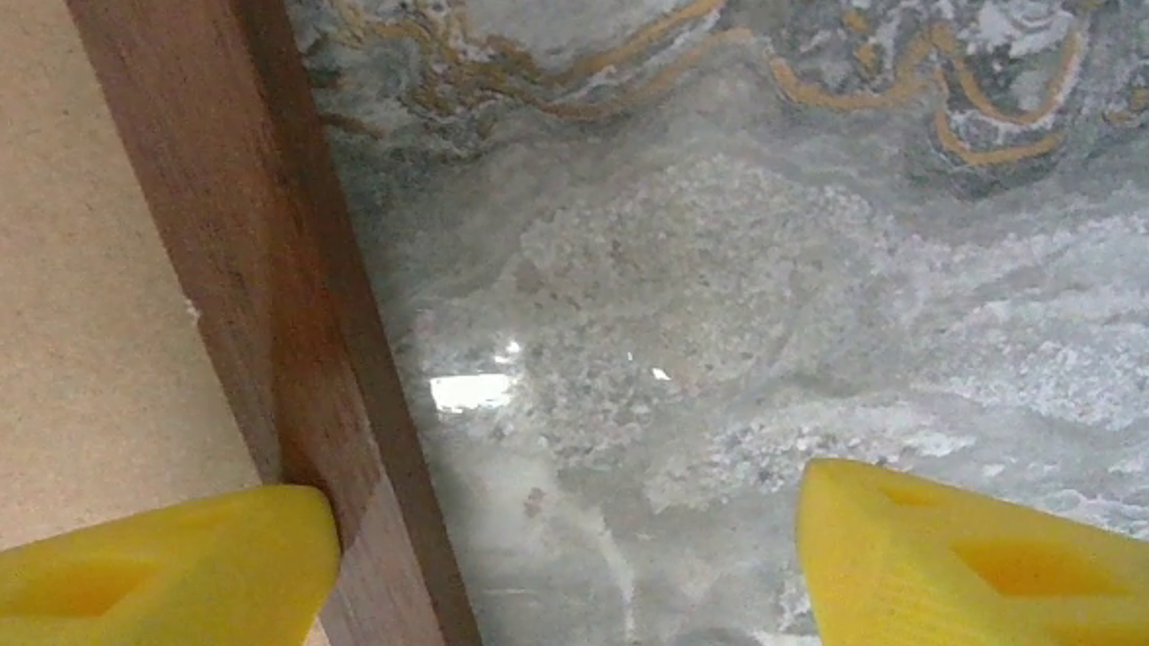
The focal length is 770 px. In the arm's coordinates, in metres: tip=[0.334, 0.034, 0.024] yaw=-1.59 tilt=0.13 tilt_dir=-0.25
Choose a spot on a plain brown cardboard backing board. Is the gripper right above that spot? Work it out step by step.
Plain brown cardboard backing board: pixel (73, 408)
Going straight down, the gripper lands at: (547, 438)
Error right in the image ≈ -0.061 m
Error up in the image ≈ 0.009 m
Image right, in the arm's axes = (cos(yaw), sin(yaw)) = (cos(-1.59), sin(-1.59)) = (-0.019, -1.000)
Image up, in the arm's axes = (-sin(yaw), cos(yaw)) = (1.000, -0.019)
Move = error right × image right + error up × image up = -0.061 × (-0.019, -1.000) + 0.009 × (1.000, -0.019) = (0.010, 0.061) m
New position = tip + move = (0.334, 0.034) + (0.010, 0.061) = (0.344, 0.095) m
Distance to move = √(0.010² + 0.061²) = 0.062 m
Lined up (within 0.02 m)? 0.062 ≥ 0.02, so no
